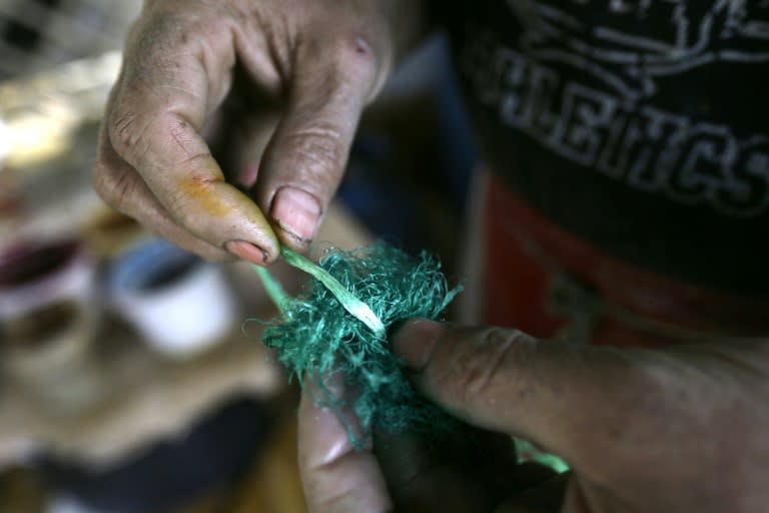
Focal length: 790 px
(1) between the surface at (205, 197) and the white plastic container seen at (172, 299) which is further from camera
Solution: white plastic container seen at (172, 299)
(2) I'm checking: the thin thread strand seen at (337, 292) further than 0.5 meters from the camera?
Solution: no
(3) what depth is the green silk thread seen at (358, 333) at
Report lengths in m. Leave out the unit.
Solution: 0.21
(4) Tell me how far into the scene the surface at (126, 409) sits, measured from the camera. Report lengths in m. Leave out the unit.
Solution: 0.39
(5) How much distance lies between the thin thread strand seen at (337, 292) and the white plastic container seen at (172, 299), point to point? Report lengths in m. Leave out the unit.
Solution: 0.19
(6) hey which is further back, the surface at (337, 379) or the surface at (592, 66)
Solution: surface at (592, 66)
